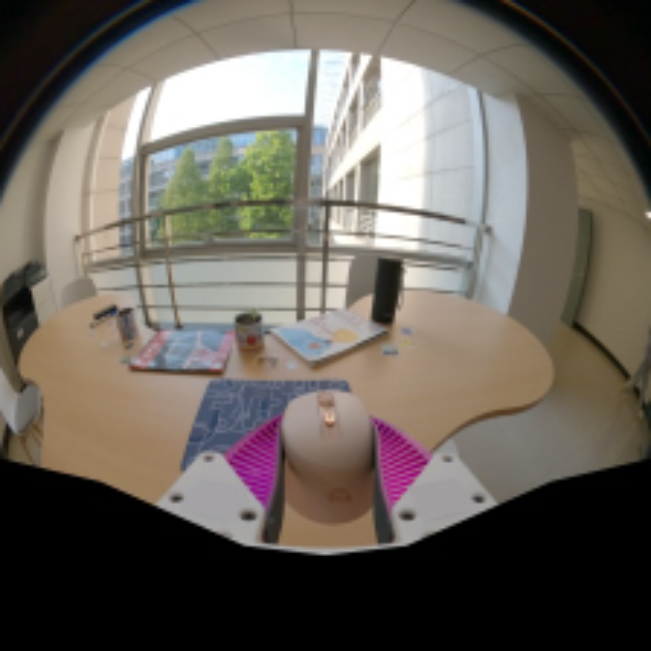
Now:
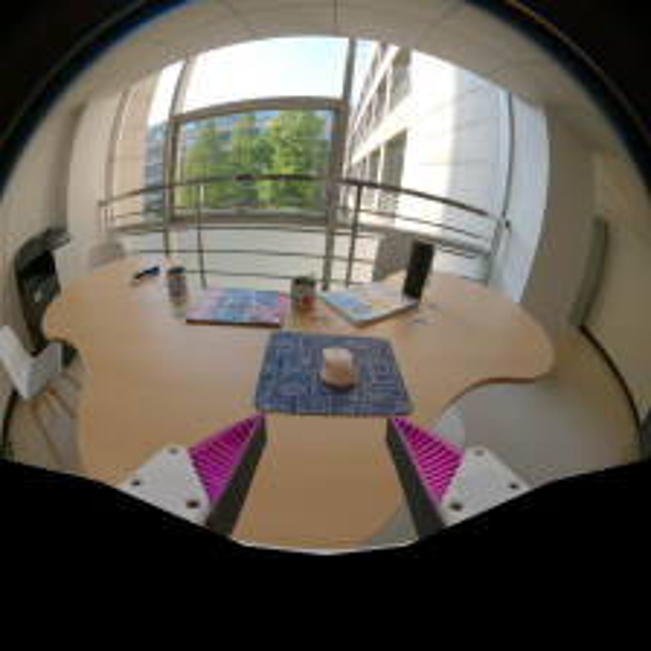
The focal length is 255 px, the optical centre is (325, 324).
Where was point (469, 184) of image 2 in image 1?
[445, 193]
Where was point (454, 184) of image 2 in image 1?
[431, 195]
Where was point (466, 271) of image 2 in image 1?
[448, 285]
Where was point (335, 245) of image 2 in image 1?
[307, 271]
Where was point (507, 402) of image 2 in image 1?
[503, 418]
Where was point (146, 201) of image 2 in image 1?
[121, 236]
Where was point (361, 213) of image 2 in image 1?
[337, 235]
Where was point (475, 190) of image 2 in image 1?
[451, 199]
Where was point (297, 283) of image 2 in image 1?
[240, 321]
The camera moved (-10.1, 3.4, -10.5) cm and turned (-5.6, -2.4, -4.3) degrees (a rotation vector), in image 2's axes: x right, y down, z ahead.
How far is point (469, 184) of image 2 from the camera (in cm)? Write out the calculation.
In image 1: (445, 193)
Lens distortion: too large to triangulate
Estimated depth ≈ 212.3 cm
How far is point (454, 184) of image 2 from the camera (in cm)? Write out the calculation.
In image 1: (431, 195)
Lens distortion: too large to triangulate
Estimated depth ≈ 219.8 cm
